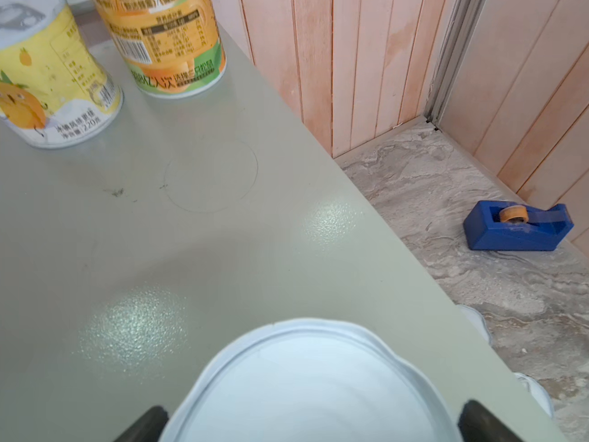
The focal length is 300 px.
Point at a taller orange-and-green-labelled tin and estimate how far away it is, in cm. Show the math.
Position in the image: (165, 29)
Edges: (112, 37), (214, 12)
Span in pixels = √((214 - 112)² + (37 - 12)²) = 105 px
Physical span ≈ 6.8 cm
Distance = focal length · physical span / span in pixels = 300 · 6.8 / 105 = 19.4 cm
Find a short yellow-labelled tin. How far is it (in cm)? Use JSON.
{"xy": [25, 75], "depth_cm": 17.1}
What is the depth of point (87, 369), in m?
0.14
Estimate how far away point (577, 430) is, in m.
0.42
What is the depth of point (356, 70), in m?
0.57
